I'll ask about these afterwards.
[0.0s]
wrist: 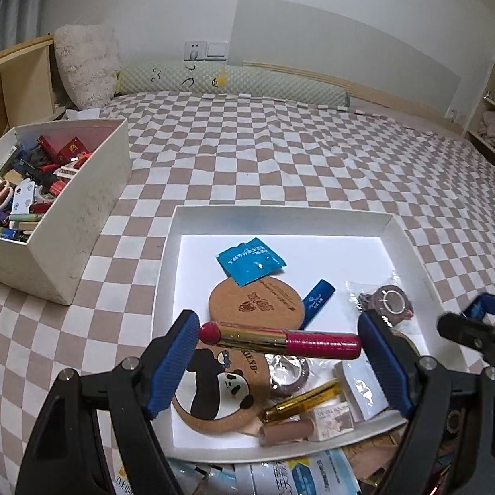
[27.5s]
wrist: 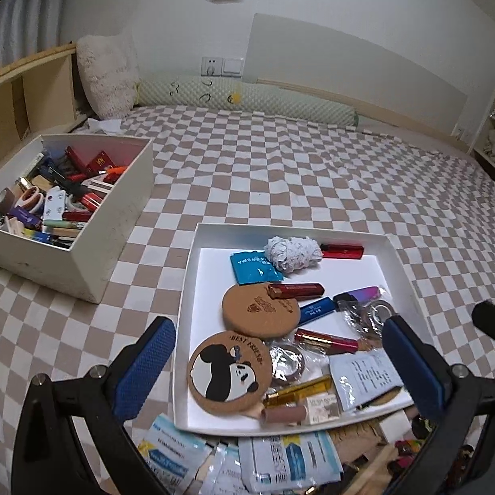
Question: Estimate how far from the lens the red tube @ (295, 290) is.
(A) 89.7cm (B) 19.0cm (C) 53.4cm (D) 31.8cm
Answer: (D) 31.8cm

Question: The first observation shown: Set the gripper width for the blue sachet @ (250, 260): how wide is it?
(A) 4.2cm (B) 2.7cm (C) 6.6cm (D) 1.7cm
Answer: (C) 6.6cm

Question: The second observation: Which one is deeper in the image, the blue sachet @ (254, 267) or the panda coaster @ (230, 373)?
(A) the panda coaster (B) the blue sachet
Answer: (B) the blue sachet

